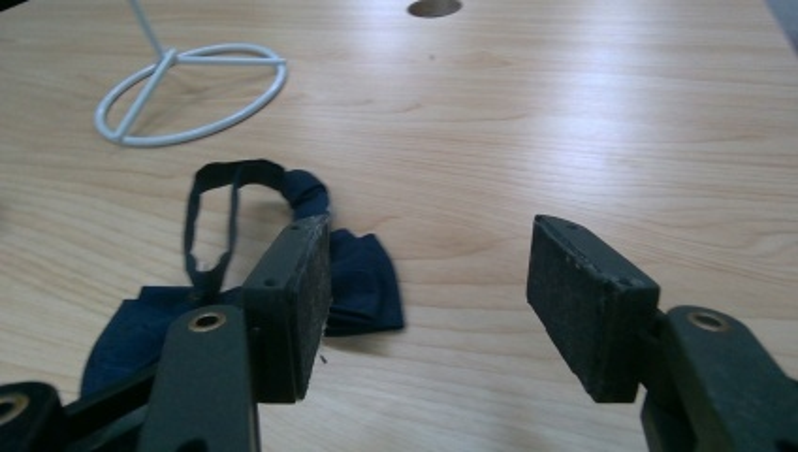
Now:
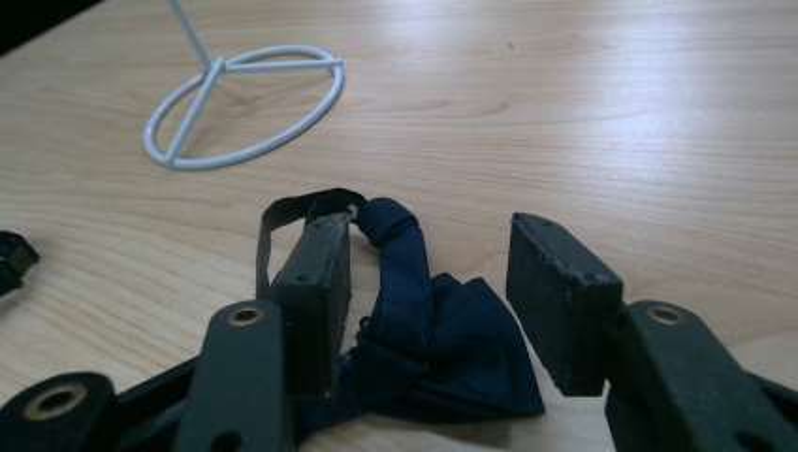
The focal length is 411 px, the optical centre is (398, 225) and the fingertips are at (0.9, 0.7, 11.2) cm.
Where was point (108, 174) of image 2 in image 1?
[57, 147]
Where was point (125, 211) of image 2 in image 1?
[73, 180]
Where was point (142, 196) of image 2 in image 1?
[90, 168]
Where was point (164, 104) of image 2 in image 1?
[117, 89]
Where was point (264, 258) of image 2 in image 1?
[192, 216]
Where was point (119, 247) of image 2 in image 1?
[66, 209]
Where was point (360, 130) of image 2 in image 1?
[295, 120]
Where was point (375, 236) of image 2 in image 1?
[292, 199]
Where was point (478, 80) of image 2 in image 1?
[401, 84]
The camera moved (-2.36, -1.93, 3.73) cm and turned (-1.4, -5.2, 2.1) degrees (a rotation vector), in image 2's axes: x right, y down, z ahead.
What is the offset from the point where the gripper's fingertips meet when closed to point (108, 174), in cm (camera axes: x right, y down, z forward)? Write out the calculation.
In image 1: (57, 147)
Lens distortion: small
Corrected for the turn = (57, 147) rotated by (1.4, 5.2, -2.1) degrees = (112, 153)
Shift in y = 153 − 174 = -21 px
Pixels from centre = 153 − 225 = -72 px
Depth = (focal length × move down − pixels from centre × move ahead) / shift = (411 × (-1.93) − (-72) × 3.73) / (-21) = (-793.23 − (-268.56)) / (-21) = -524.67 / (-21) = 25.0 cm
Right of the camera ≈ -17.8 cm
Down from the camera ≈ -3.2 cm
Offset = (right, down, depth) − fingertips = (-17.8, -3.2, 25.0) − (0.9, 0.7, 11.2) = (-18.7, -3.9, 13.8) cm
Would the fingertips close on that exact spot? no
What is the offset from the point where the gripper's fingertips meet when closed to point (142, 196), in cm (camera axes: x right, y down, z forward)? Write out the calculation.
In image 1: (90, 168)
Lens distortion: small, but the parallax is too slight for a reliable depth
Depth by eye ≈ 22.7 cm
Right of the camera ≈ -14.3 cm
Down from the camera ≈ -1.6 cm
Offset = (right, down, depth) − fingertips = (-14.3, -1.6, 22.7) − (0.9, 0.7, 11.2) = (-15.2, -2.3, 11.5) cm
Would the fingertips close on that exact spot? no
